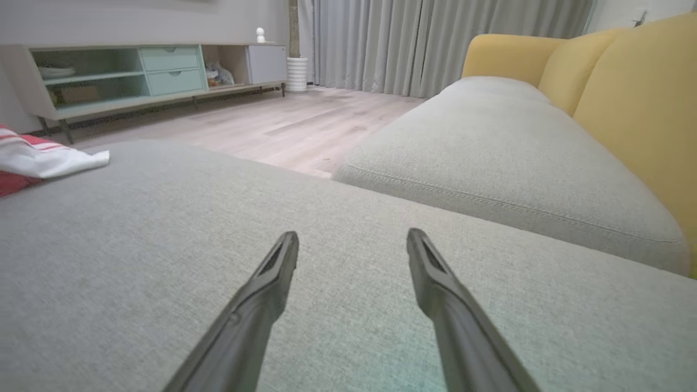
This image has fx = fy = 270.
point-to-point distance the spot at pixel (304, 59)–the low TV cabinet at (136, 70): 1.79 m
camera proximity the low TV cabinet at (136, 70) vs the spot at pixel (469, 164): the spot at pixel (469, 164)
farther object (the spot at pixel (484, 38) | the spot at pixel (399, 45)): the spot at pixel (399, 45)
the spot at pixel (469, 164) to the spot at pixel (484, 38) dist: 2.43 m
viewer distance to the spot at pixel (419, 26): 3.00 m
